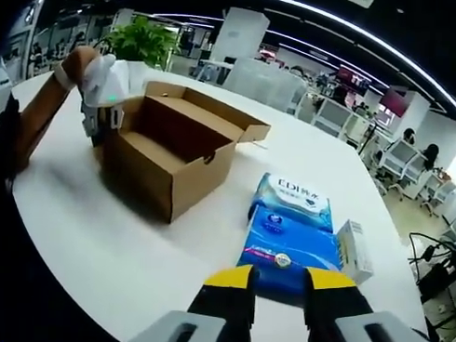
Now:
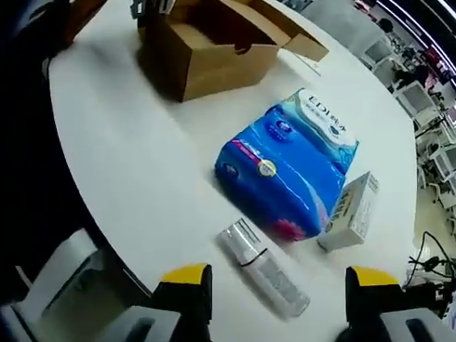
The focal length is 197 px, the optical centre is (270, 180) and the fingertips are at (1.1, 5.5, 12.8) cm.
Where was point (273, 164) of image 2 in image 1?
[285, 254]
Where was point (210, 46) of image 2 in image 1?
[183, 165]
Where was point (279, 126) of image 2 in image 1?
[271, 220]
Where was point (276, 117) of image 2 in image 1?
[264, 213]
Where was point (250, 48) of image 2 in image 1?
[215, 154]
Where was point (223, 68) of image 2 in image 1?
[198, 180]
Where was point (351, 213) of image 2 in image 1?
[353, 259]
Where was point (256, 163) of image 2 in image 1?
[272, 260]
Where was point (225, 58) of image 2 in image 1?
[198, 171]
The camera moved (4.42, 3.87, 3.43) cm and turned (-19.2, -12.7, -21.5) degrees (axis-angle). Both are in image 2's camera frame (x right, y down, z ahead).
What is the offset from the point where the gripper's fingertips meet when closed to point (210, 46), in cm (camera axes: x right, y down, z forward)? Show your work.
Match in image 1: (183, 165)
Lens distortion: too large to triangulate
Depth ≈ 18.8 cm
Right of the camera ≈ -7.1 cm
Down from the camera ≈ -16.0 cm
From the fingertips = (right, down, depth) - fingertips = (-7.1, -16.0, 18.8) - (1.1, 5.5, 12.8) = (-8.2, -21.5, 6.0) cm
Is that point where the fingertips would close? no
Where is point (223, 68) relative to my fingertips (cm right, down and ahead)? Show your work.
Match in image 1: (198, 180)
Lens distortion: too large to triangulate
Depth ≈ 23.8 cm
Right of the camera ≈ -6.5 cm
Down from the camera ≈ -15.7 cm
From the fingertips = (right, down, depth) - fingertips = (-6.5, -15.7, 23.8) - (1.1, 5.5, 12.8) = (-7.6, -21.2, 11.0) cm
Is that point where the fingertips would close? no
